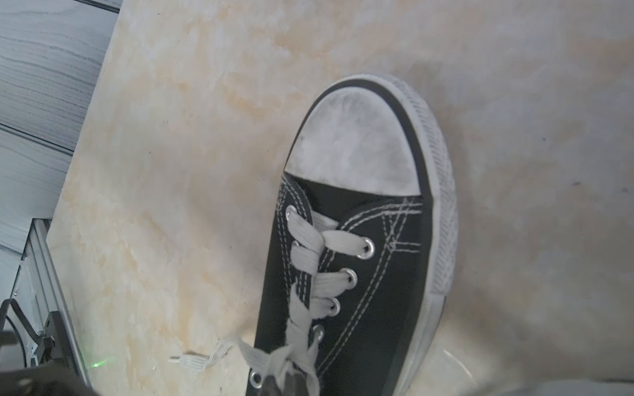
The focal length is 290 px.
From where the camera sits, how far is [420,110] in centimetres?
12.4

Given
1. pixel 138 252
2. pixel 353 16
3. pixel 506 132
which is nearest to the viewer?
pixel 506 132

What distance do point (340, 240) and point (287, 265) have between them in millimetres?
30

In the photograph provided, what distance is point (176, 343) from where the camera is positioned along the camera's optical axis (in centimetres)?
23.2

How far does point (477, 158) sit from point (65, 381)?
0.186m

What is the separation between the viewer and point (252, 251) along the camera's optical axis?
0.203m

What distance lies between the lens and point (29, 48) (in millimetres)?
374

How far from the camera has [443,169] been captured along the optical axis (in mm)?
120

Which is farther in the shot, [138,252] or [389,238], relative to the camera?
[138,252]

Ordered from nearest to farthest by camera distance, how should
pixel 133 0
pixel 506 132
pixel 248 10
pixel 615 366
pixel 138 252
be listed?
1. pixel 615 366
2. pixel 506 132
3. pixel 248 10
4. pixel 138 252
5. pixel 133 0

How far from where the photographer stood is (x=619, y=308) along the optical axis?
0.368ft

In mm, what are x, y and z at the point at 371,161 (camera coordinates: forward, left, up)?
(125, -21, 14)

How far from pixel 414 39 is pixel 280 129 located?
0.092m

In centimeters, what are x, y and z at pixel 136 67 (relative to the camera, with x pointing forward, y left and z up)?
(34.2, 22.5, 15.1)

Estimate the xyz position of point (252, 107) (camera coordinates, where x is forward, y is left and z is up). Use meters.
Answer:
(0.223, 0.051, 0.064)

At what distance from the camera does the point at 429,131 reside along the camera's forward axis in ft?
0.399

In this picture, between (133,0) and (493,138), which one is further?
(133,0)

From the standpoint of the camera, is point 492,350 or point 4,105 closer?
point 492,350

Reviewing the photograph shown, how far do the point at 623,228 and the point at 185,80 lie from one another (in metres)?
0.312

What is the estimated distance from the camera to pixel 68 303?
0.363 metres

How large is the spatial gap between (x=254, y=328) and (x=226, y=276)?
44 mm

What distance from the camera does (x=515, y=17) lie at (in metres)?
0.142

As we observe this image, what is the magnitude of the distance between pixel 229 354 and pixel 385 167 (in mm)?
167
